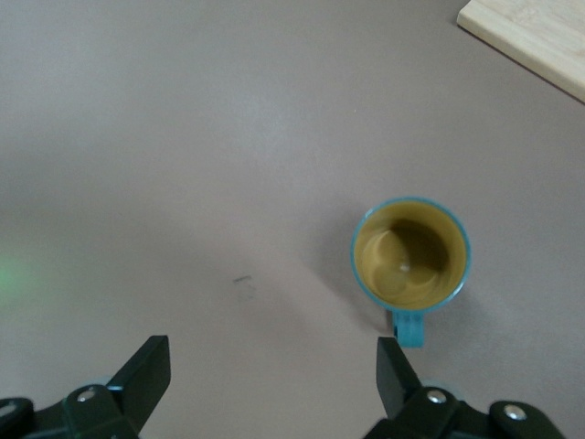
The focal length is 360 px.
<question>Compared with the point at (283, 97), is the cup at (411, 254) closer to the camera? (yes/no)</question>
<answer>yes</answer>
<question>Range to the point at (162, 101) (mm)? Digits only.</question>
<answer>448</answer>
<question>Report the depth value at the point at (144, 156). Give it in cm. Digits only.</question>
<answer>43.5</answer>
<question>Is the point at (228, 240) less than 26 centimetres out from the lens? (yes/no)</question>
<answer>no</answer>
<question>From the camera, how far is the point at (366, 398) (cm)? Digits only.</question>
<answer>32.2</answer>
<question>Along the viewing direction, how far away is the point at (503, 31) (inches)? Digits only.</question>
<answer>14.0</answer>
